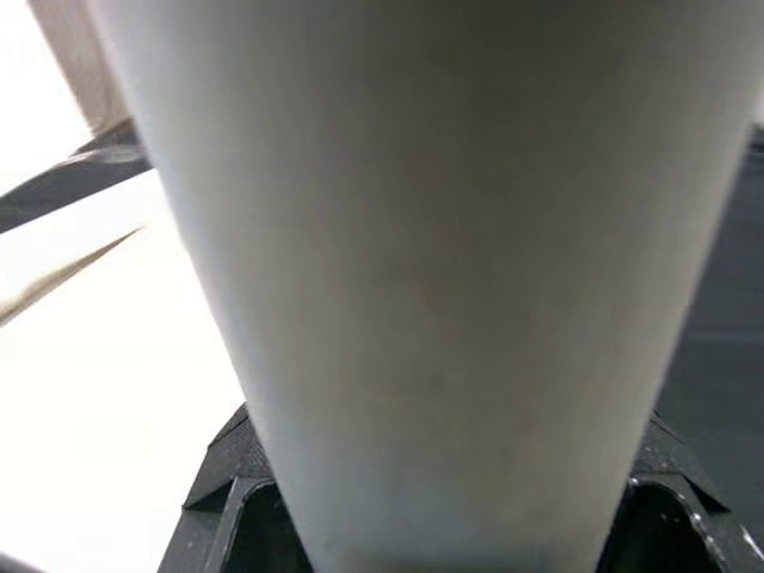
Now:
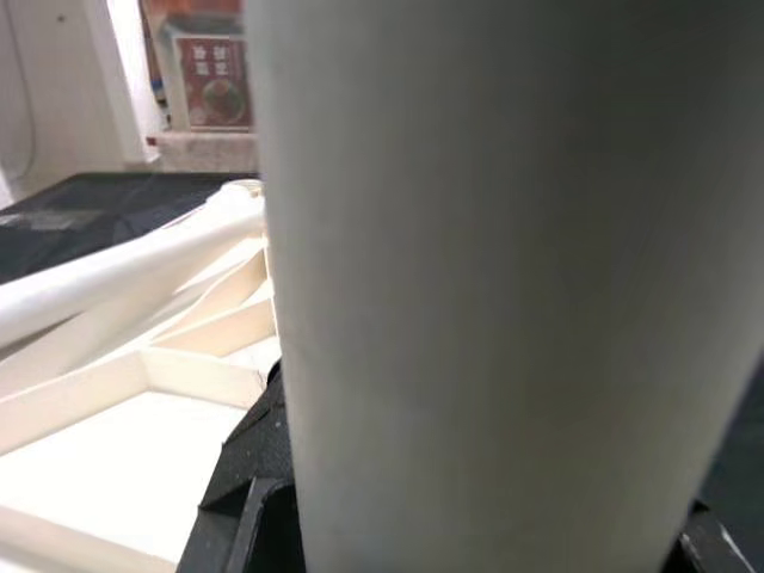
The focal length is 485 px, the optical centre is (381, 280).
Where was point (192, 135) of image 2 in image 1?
hidden
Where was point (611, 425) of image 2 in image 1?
[452, 353]
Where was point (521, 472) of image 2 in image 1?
[373, 401]
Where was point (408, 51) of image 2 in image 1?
out of view
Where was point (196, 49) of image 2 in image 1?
out of view
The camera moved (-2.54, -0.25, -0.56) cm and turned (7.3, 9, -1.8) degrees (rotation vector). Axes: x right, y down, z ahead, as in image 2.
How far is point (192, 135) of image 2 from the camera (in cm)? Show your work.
In image 1: hidden, so can't triangulate
Depth ≈ 103.9 cm
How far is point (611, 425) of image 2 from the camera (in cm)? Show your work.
In image 1: (452, 353)
Lens distortion: small
Without the rotation = (452, 353) rotated by (-7.3, -9, 1.8) degrees = (373, 418)
Parallax in x = 373 - 611 = -238 px
Pixels from centre = 373 - 381 = -8 px
Depth = (focal length × move right - pixels from centre × move ahead) / parallax = (485 × (-2.54) - (-8) × (-0.56)) / (-238) = (-1231.9 - 4.48) / (-238) = -1236.38 / (-238) = 5.2 cm
